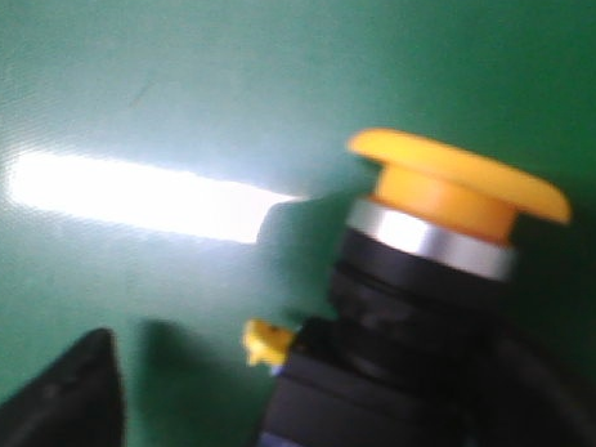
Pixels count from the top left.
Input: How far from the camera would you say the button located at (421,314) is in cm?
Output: 9.7 centimetres.
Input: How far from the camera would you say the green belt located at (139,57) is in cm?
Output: 13.4 centimetres.
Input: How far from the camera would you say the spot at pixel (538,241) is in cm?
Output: 12.5 centimetres.
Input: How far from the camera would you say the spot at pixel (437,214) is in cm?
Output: 10.0 centimetres.
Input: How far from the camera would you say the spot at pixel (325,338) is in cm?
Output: 10.6 centimetres.
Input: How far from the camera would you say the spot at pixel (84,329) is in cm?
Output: 13.5 centimetres.
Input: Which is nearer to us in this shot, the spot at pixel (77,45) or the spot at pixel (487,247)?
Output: The spot at pixel (487,247).
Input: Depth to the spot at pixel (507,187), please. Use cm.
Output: 10.1 centimetres.
